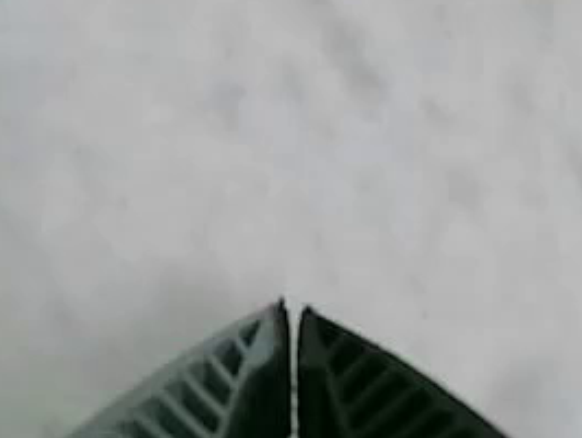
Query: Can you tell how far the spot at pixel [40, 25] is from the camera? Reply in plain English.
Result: From the viewpoint of this photo, the spot at pixel [40, 25] is 164 millimeters away.
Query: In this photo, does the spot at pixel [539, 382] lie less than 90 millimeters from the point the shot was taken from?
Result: no
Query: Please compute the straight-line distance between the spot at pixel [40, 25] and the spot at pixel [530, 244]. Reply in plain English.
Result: The estimated distance from the spot at pixel [530, 244] to the spot at pixel [40, 25] is 87 millimeters.
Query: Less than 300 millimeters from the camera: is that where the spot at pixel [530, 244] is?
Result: yes
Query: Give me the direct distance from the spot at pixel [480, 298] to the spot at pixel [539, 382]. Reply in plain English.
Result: The distance separating the spot at pixel [480, 298] and the spot at pixel [539, 382] is roughly 14 millimeters.
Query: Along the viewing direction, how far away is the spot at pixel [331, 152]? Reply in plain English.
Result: By my estimate, the spot at pixel [331, 152] is 148 millimeters from the camera.
